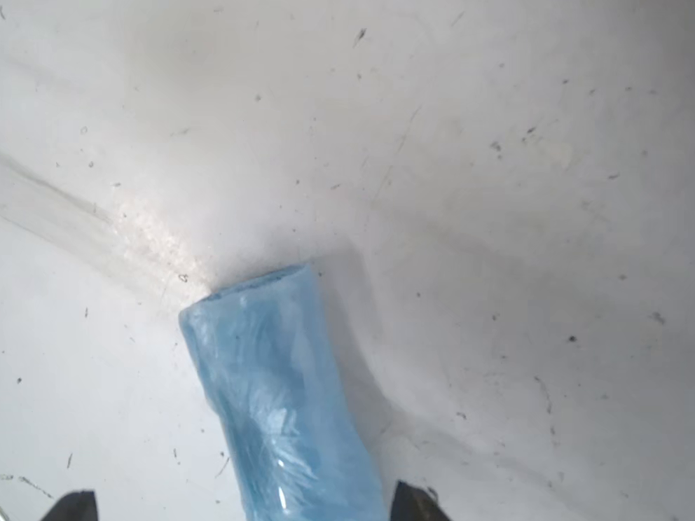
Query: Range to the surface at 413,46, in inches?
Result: 5.3 inches
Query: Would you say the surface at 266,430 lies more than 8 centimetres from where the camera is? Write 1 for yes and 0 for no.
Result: 1
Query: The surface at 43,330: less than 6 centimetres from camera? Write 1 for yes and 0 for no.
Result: 0
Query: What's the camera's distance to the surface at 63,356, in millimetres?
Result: 151 millimetres
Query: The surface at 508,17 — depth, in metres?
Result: 0.132 metres
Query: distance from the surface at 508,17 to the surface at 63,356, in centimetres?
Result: 16.8 centimetres
